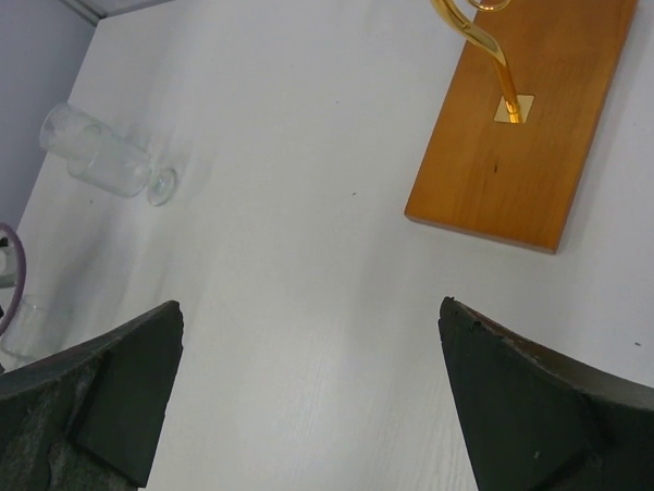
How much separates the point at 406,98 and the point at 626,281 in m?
0.249

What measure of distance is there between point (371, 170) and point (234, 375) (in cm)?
24.8

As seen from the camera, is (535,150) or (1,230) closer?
(535,150)

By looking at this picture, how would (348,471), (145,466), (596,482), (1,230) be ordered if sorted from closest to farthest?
(596,482), (145,466), (348,471), (1,230)

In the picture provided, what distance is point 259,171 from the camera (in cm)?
49.6

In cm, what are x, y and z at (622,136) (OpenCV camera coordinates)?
(21.9, -8.1, 31.5)

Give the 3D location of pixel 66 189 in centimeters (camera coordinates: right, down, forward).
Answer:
(-44.4, -9.5, 71.8)

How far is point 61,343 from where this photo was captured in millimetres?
599

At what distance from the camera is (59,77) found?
0.842 meters

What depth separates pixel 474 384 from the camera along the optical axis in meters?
0.116

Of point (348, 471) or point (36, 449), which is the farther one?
point (348, 471)

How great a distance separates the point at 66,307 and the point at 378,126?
52.0 centimetres

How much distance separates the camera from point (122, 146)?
0.504 metres

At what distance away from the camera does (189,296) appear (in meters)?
0.496

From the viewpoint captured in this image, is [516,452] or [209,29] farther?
[209,29]

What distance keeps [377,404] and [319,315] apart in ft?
0.317

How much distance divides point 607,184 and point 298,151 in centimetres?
29.3

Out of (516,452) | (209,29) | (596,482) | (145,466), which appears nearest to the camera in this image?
(596,482)

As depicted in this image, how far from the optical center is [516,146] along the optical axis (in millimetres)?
334

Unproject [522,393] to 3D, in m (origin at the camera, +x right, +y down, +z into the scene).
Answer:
(0.041, 0.031, 0.089)

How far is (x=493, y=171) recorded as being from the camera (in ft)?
1.107

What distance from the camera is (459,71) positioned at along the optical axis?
0.379m

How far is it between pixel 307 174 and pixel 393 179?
10.0 cm
